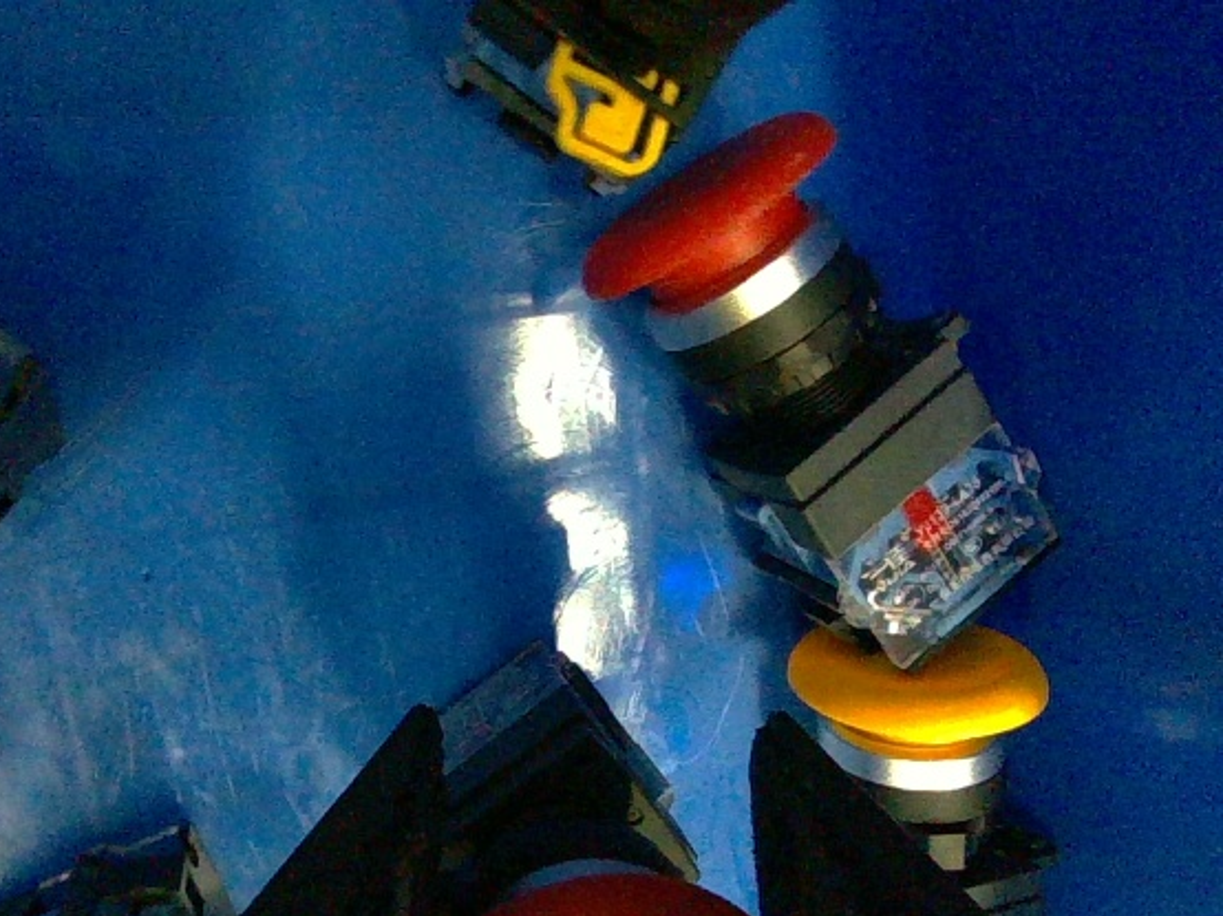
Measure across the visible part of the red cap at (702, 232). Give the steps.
True size ~ 3.4 cm
Endpoints: (609, 299), (835, 137)
Apparent size = sqrt((835 - 609)**2 + (299 - 137)**2) = 278 px
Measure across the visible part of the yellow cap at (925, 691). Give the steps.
True size ~ 3.5 cm
Endpoints: (798, 694), (1047, 690)
Apparent size = sqrt((1047 - 798)**2 + (694 - 690)**2) = 249 px
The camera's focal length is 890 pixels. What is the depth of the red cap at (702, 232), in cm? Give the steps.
Depth = focal length * true size / apparent size = 890 * 3.4 / 278 = 10.9 cm
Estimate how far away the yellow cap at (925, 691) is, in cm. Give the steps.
Depth = focal length * true size / apparent size = 890 * 3.5 / 249 = 12.5 cm
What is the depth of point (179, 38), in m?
0.123
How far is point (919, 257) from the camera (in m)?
0.145
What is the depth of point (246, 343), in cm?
13.0
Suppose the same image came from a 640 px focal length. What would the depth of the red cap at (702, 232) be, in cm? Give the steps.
Depth = focal length * true size / apparent size = 640 * 3.4 / 278 = 7.8 cm
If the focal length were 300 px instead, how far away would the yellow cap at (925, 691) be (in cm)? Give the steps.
Depth = focal length * true size / apparent size = 300 * 3.5 / 249 = 4.2 cm
